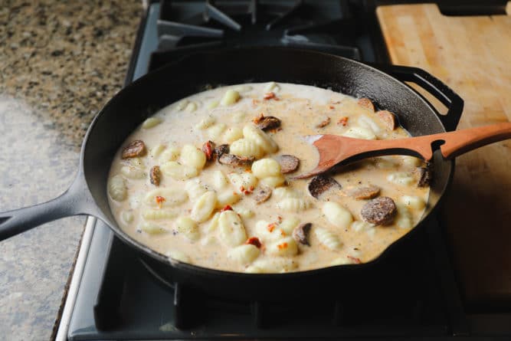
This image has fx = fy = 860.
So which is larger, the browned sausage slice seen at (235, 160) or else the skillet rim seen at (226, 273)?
The skillet rim is bigger.

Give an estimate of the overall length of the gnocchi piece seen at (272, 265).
Maybe 4.1 centimeters.

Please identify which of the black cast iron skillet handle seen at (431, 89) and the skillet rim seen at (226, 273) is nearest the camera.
The skillet rim is in front.

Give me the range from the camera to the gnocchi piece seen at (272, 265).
66.8 centimeters.

